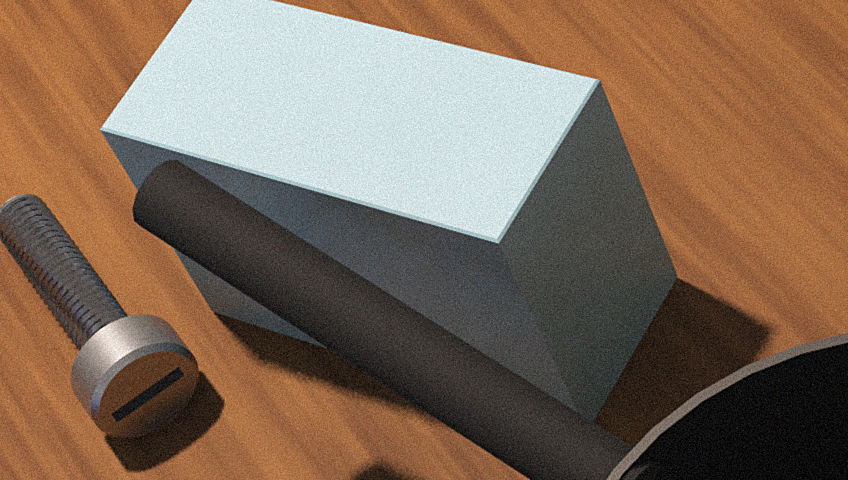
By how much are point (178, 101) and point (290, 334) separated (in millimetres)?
98

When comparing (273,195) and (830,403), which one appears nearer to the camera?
(830,403)

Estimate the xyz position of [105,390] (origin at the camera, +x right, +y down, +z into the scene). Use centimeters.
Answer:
(-10.0, 4.7, 87.5)

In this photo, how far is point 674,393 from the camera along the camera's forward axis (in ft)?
2.782

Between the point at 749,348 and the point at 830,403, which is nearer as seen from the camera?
the point at 830,403

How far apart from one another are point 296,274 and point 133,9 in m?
0.285

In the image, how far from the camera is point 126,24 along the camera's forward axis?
1023mm

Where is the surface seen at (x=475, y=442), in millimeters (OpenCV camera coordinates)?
(14, 54, 744)

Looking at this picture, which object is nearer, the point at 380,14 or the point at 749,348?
the point at 749,348

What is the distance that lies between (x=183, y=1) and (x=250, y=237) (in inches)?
10.33

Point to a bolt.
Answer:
[115, 347]

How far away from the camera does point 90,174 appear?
98.2cm

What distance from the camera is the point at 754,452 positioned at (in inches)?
29.44

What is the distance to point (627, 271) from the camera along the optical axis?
0.845 metres

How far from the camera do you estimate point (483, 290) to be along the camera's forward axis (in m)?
0.806

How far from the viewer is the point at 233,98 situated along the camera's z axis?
84.2 cm

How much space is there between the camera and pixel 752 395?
73.2cm

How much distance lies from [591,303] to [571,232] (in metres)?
0.030
